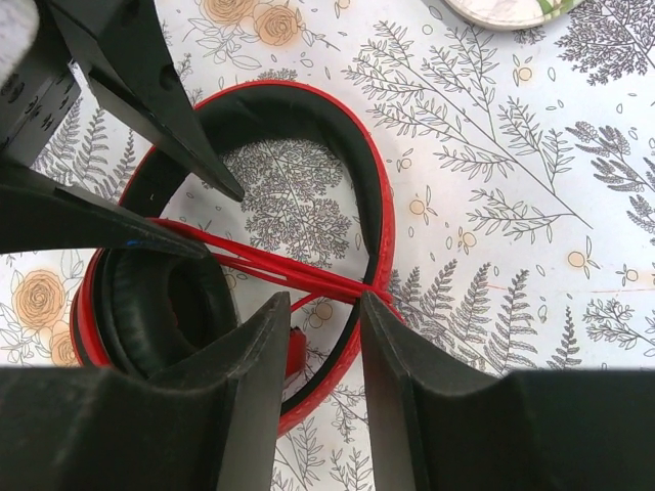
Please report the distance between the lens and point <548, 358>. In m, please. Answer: 0.211
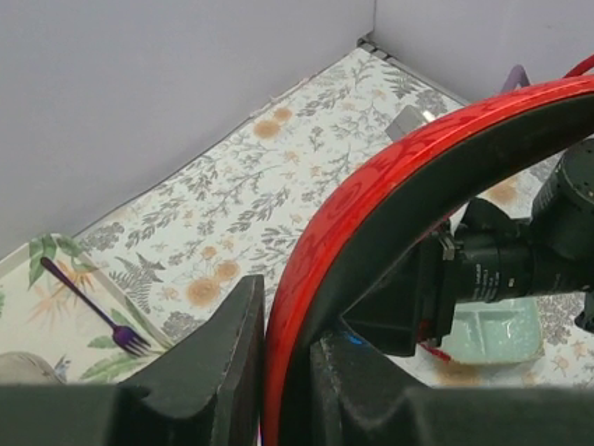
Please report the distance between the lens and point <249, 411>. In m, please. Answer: 0.100
